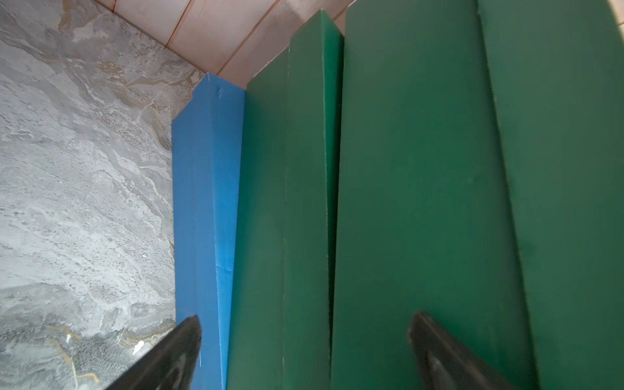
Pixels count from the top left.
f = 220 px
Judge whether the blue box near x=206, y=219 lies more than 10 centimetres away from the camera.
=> yes
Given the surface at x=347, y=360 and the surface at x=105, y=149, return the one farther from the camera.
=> the surface at x=105, y=149
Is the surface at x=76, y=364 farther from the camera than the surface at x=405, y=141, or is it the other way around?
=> the surface at x=76, y=364
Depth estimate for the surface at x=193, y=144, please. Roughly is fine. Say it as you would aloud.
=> twenty-five centimetres
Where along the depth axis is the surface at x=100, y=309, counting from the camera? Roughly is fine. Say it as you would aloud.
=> twenty-three centimetres
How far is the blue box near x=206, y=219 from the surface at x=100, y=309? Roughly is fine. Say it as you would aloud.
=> fourteen centimetres
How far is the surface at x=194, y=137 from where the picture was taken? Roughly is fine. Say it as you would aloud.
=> twenty-five centimetres
